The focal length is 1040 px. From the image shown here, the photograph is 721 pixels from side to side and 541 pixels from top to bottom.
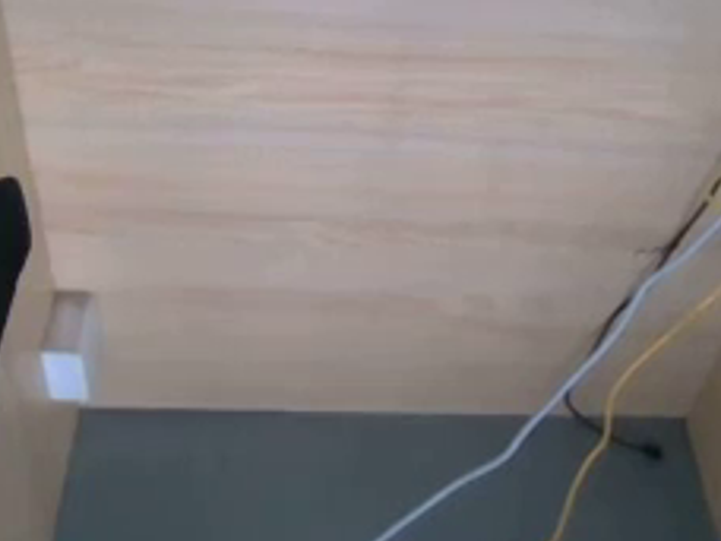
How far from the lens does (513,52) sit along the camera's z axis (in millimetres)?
862

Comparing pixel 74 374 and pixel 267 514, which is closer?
pixel 74 374

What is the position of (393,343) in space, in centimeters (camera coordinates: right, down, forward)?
(3.8, 8.1, 113.3)

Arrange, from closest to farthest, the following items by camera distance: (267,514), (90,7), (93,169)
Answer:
(90,7) → (93,169) → (267,514)

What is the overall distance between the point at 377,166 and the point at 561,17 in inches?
8.21

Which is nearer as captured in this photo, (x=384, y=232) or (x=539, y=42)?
(x=539, y=42)

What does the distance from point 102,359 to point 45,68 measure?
378 millimetres

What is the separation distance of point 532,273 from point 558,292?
43 mm

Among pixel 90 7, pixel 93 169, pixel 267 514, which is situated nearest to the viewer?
pixel 90 7

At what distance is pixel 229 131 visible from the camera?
901 millimetres

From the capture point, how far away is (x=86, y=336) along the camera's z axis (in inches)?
40.29

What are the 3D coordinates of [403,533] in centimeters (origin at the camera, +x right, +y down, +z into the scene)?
(4.8, 28.5, 113.9)

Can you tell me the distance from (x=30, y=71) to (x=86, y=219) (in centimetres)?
17.0

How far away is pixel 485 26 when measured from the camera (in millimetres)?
842

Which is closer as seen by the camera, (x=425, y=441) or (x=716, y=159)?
(x=716, y=159)

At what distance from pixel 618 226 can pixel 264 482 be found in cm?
47.0

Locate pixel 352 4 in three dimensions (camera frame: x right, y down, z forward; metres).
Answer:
(-0.004, -0.205, 0.816)

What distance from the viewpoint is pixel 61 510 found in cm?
112.6

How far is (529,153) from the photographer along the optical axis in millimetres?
947

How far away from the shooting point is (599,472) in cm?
119.5

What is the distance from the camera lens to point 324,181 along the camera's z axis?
95.1 cm

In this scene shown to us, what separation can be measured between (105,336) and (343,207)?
29.9cm

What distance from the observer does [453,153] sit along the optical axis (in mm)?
940
